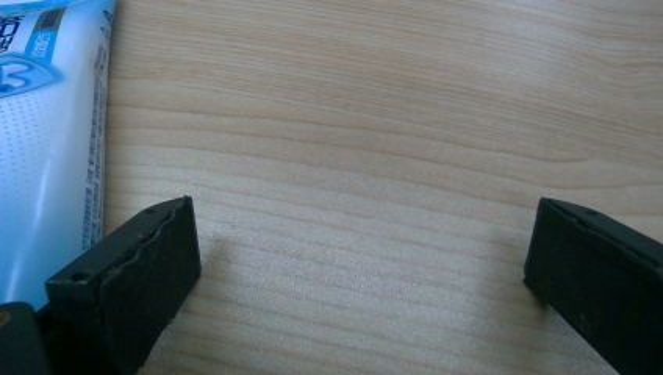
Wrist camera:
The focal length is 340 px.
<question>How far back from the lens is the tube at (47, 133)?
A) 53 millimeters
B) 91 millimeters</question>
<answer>B)</answer>
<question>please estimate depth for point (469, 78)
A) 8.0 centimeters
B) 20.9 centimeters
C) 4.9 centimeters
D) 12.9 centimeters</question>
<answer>D)</answer>
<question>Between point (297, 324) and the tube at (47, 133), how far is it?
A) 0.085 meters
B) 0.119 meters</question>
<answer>A)</answer>
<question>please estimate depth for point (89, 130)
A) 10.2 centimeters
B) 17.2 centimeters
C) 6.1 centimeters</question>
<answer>A)</answer>
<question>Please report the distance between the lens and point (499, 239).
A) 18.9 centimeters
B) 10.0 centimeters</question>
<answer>B)</answer>
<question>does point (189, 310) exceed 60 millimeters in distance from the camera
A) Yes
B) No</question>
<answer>A)</answer>
